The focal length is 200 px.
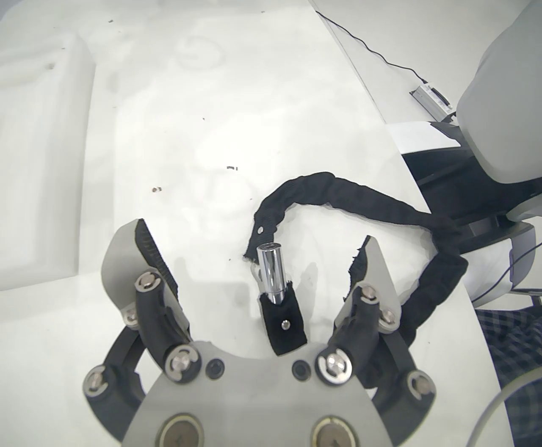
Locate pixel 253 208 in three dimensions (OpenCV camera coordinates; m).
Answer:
(-0.006, -0.019, 0.202)

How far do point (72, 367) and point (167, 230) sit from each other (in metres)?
0.132

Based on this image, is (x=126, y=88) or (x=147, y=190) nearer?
(x=147, y=190)

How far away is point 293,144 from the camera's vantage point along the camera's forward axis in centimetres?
23.3

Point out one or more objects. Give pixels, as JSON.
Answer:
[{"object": "chain lock", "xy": [381, 211]}]

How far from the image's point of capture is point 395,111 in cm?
114.8

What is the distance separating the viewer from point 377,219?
201 millimetres

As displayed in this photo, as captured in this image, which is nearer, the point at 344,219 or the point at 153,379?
the point at 153,379

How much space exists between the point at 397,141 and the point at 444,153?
15.0 centimetres

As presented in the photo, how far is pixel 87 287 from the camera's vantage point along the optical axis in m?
0.168

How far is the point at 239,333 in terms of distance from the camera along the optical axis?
0.542ft

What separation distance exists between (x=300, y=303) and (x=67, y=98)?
32.1cm

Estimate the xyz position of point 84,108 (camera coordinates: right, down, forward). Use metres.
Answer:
(-0.208, -0.142, 0.227)

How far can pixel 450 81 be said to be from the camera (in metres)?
1.308

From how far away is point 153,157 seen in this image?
8.44 inches

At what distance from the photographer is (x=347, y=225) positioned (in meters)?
0.203

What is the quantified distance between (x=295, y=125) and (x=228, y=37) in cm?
19.9

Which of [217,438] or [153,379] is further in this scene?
[153,379]
